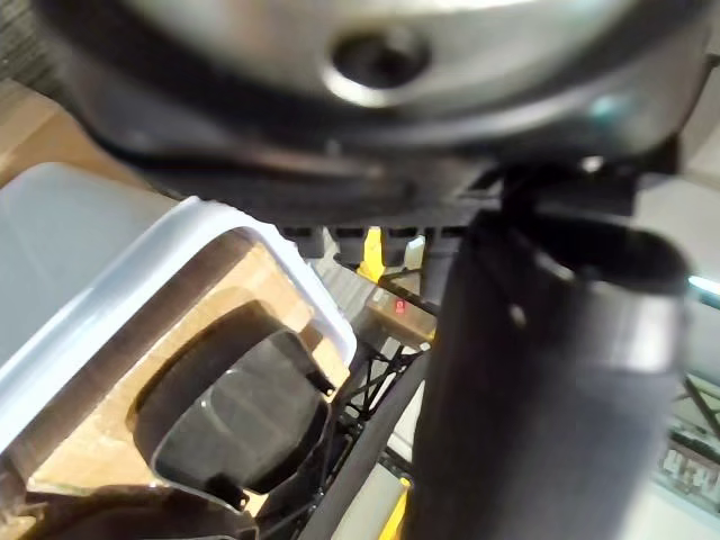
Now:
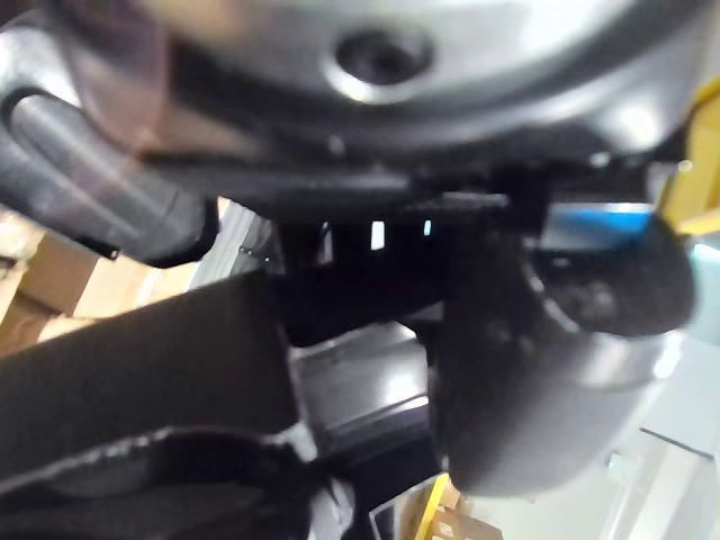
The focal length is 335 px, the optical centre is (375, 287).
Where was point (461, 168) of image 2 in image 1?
on the gripper
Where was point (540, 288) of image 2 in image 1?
moved
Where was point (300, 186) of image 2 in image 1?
on the gripper
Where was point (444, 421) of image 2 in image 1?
on the gripper
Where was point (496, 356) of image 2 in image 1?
on the gripper
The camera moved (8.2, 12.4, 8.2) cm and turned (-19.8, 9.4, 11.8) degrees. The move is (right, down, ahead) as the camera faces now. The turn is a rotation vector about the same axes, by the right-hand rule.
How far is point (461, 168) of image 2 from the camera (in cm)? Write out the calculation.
Same point in image 1: it moves with the camera, so can't triangulate
Depth by eye ≈ 4.7 cm
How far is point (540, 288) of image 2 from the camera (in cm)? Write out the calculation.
Same point in image 1: it moved, so can't triangulate
Depth by eye ≈ 4.5 cm
